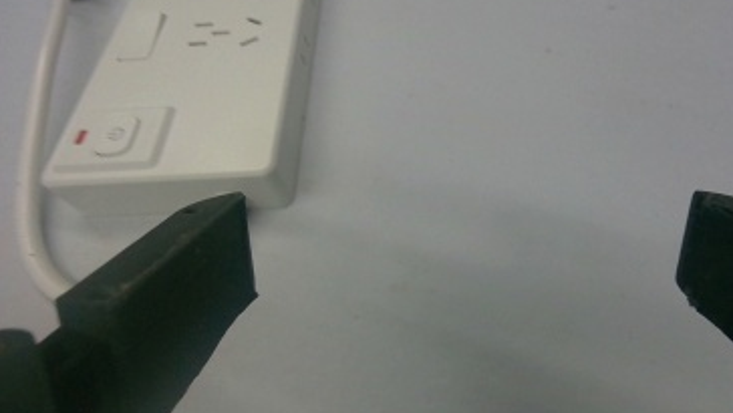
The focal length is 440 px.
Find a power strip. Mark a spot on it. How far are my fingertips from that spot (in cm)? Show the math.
Where the fingertips would meet: at (456, 204), depth ≈ 11.2 cm
Power strip: at (182, 133), depth ≈ 16.7 cm
Ahead = object depth − fingertip depth = 16.7 − 11.2 = 5.5 cm
Right of the fingertips ≈ -10.1 cm
Down from the fingertips ≈ -2.4 cm
Distance = √(ahead² + right² + down²) = √(5.5² + (-10.1)² + (-2.4)²) = 11.7 cm
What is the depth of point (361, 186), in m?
0.181
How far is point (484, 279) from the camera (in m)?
0.159
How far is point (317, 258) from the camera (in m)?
0.164
